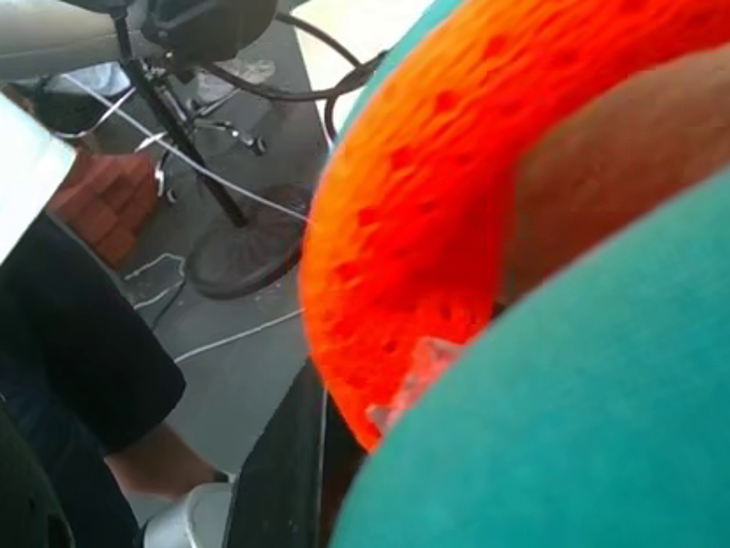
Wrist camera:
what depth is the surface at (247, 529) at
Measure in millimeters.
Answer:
65
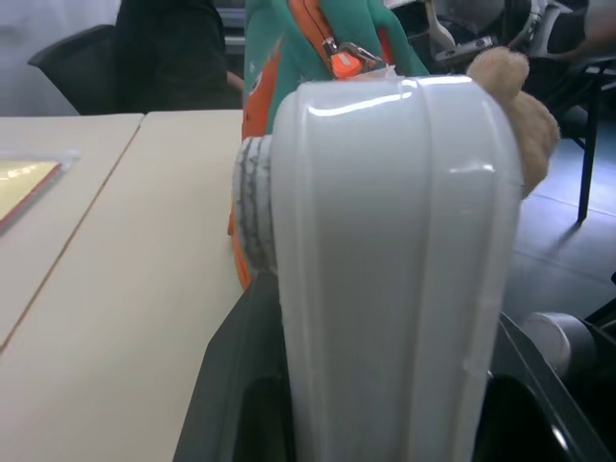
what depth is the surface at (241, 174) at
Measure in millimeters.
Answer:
66
